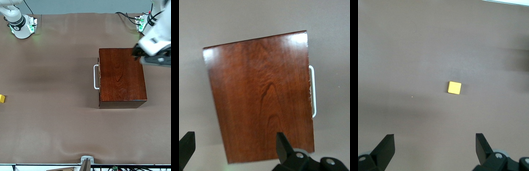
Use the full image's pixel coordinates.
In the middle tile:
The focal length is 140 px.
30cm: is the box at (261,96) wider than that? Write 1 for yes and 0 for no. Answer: 0
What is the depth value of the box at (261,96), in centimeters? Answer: About 36.6cm.
